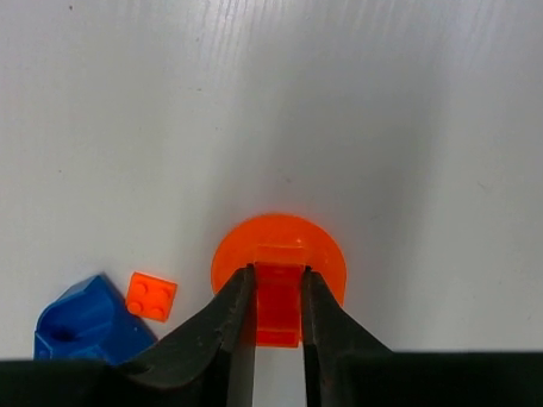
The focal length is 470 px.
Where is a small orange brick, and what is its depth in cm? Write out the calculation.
Location: (151, 295)
Endpoints: (127, 291), (171, 302)
Size in pixels = sqrt((171 - 127)^2 + (302 - 291)^2) = 45 px
Physical size ≈ 1.6 cm
Depth = focal length * physical size / size in pixels = 470 * 1.6 / 45 = 16.7 cm
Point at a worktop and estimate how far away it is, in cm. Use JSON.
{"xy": [416, 80], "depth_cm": 14.3}
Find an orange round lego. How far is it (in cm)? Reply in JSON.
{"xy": [279, 258], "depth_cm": 14.5}
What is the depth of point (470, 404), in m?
0.031
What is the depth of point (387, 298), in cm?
17.2
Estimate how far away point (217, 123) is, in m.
0.147
